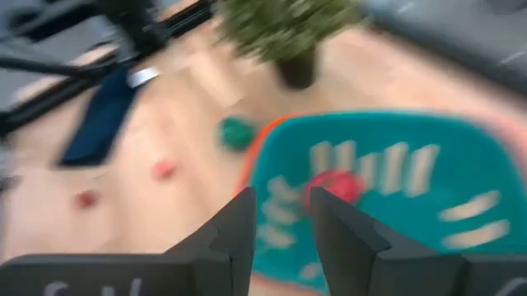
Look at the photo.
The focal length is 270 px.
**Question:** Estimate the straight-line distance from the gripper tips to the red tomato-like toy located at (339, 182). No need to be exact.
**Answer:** Approximately 189 millimetres.

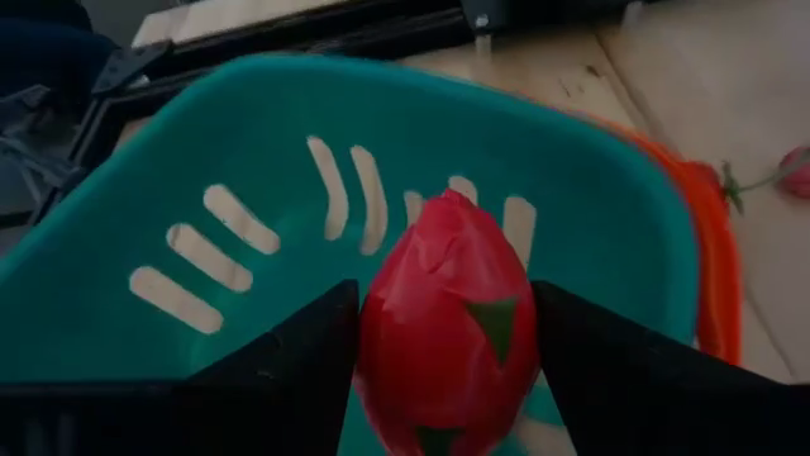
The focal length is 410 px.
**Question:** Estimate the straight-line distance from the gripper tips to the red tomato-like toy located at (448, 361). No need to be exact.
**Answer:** Approximately 24 millimetres.

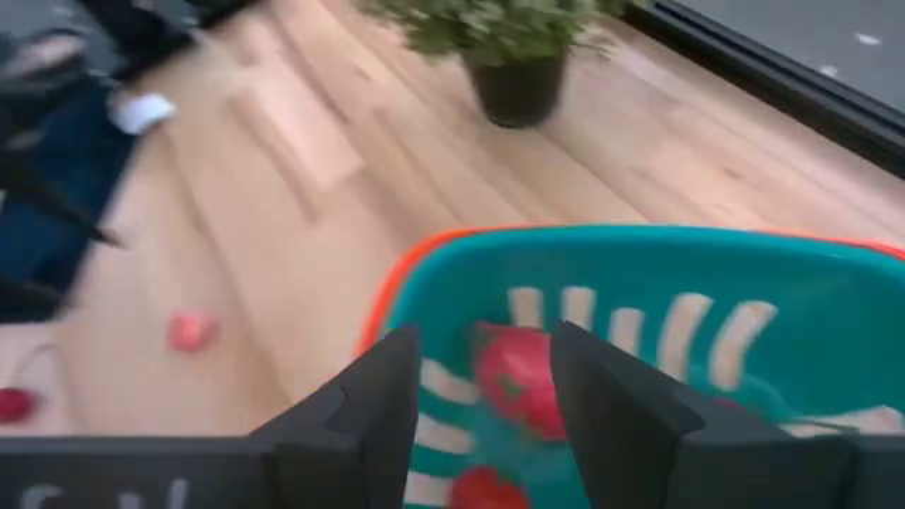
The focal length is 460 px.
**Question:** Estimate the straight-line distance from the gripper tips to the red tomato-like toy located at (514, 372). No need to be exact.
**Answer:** Approximately 120 millimetres.

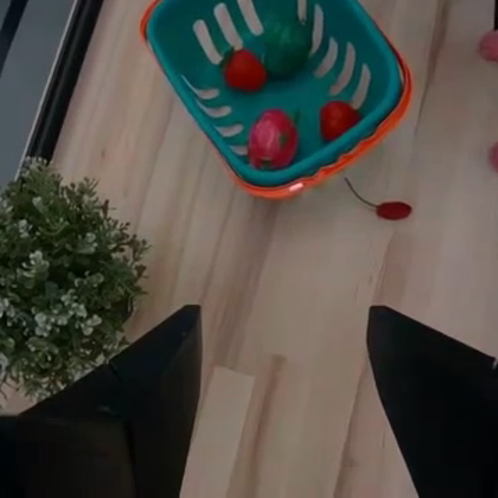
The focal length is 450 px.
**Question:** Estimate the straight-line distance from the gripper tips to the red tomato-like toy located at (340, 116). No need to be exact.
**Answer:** Approximately 353 millimetres.

